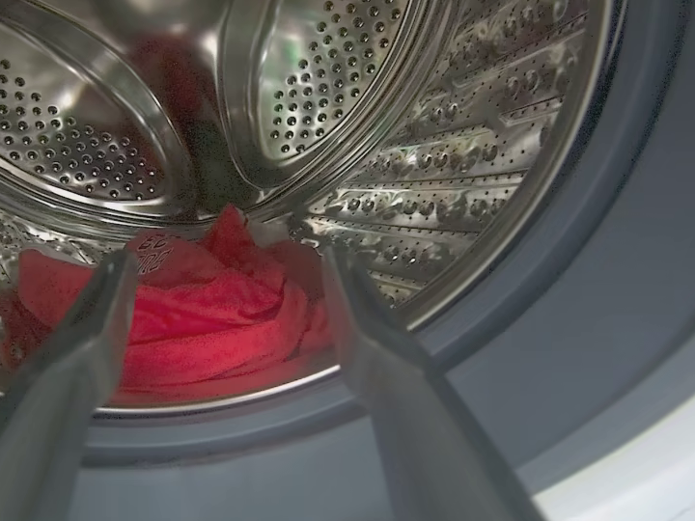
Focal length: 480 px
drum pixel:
(10, 121)
